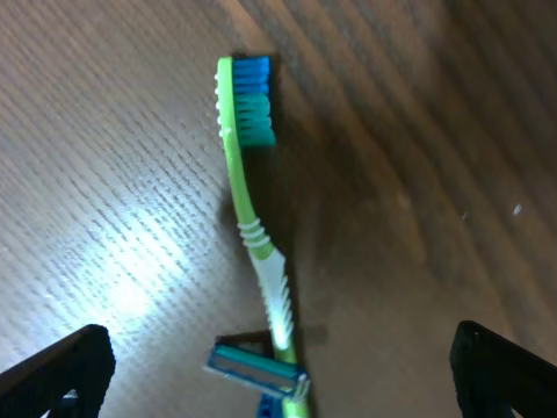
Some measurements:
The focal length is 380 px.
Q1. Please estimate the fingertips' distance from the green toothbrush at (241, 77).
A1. ~0.085 m

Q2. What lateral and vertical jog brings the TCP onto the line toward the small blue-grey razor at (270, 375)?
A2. 0.000 m right and 0.045 m down

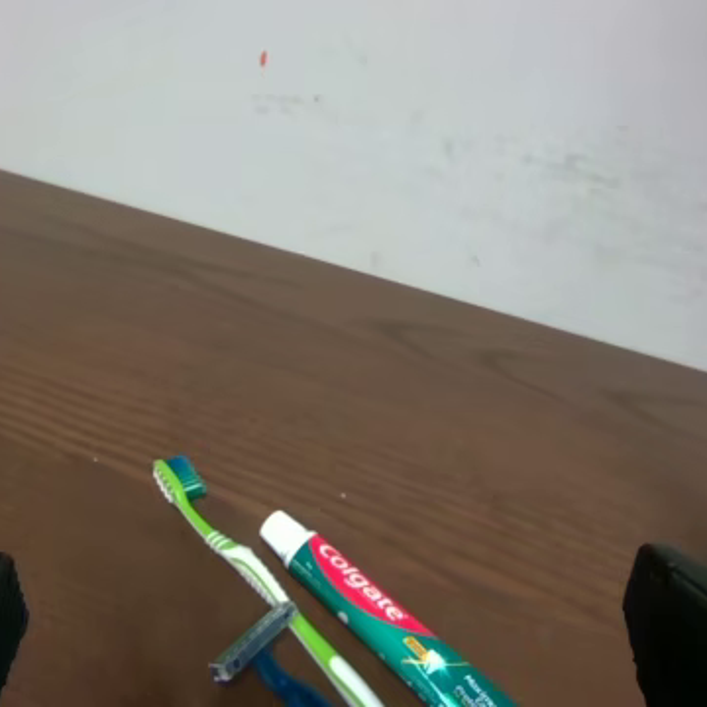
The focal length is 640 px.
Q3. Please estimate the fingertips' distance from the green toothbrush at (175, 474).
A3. ~0.246 m

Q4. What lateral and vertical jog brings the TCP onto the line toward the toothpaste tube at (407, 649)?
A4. 0.041 m right and 0.153 m down

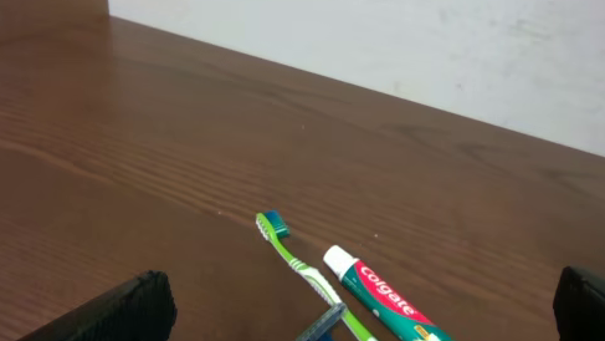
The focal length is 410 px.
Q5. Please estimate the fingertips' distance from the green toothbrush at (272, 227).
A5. ~0.243 m

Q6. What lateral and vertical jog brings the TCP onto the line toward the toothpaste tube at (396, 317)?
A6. 0.029 m right and 0.149 m down

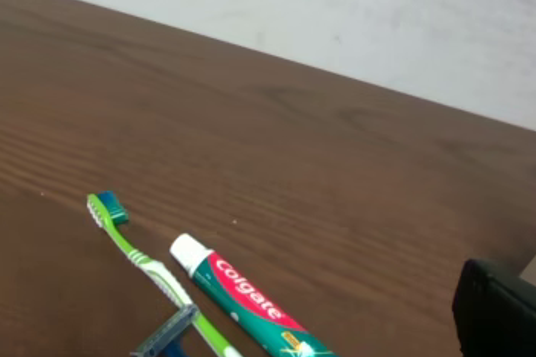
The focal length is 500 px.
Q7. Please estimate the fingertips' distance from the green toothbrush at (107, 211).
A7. ~0.243 m

